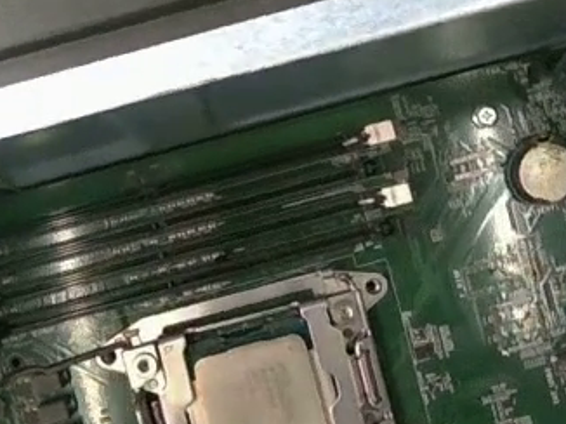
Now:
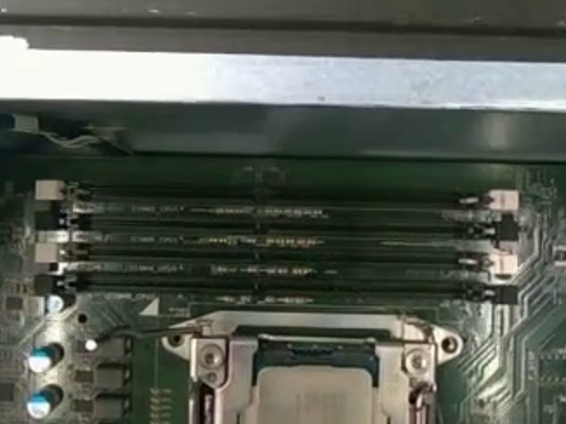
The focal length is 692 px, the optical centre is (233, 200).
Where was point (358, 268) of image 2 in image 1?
[264, 238]
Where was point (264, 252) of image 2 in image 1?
[169, 249]
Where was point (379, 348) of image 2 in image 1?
[304, 310]
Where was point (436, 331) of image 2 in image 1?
[356, 277]
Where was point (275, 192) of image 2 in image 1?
[162, 188]
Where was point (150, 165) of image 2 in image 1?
[35, 198]
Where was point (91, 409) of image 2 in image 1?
out of view
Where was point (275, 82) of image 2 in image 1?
out of view
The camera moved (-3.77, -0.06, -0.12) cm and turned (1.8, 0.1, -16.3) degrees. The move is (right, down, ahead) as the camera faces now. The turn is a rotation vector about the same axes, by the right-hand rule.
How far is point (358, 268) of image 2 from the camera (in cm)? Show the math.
In image 1: (264, 238)
Lens distortion: small
Corrected for the turn = (264, 238) rotated by (-1.8, -0.1, 16.3) degrees = (248, 267)
Parallax in x = 248 − 358 = -110 px
Pixels from centre = 248 − 233 = 15 px
Depth = (focal length × move right − pixels from centre × move ahead) ÷ parallax = (692 × (-3.77) − 15 × (-0.12)) ÷ (-110) = (-2608.84 − (-1.8)) ÷ (-110) = -2607.04 ÷ (-110) = 23.7 cm
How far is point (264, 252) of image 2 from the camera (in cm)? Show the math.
In image 1: (169, 249)
Lens distortion: small
Corrected for the turn = (169, 249) rotated by (-1.8, -0.1, 16.3) degrees = (153, 250)
Parallax in x = 153 − 264 = -111 px
Pixels from centre = 153 − 233 = -80 px
Depth = (focal length × move right − pixels from centre × move ahead) ÷ parallax = (692 × (-3.77) − (-80) × (-0.12)) ÷ (-111) = (-2608.84 − 9.6) ÷ (-111) = -2618.44 ÷ (-111) = 23.6 cm
